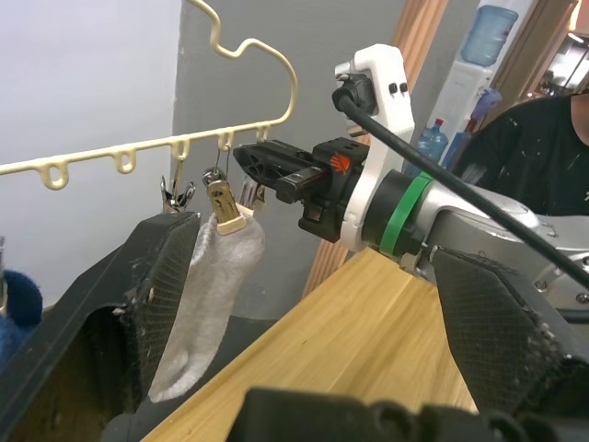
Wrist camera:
Operator: What's the range from the camera to the black shirt? A rough figure will do. Not visible? Then just say "NOT_FOUND".
Robot: Approximately 0.89 meters
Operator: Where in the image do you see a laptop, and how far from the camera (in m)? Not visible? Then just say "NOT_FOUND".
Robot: NOT_FOUND
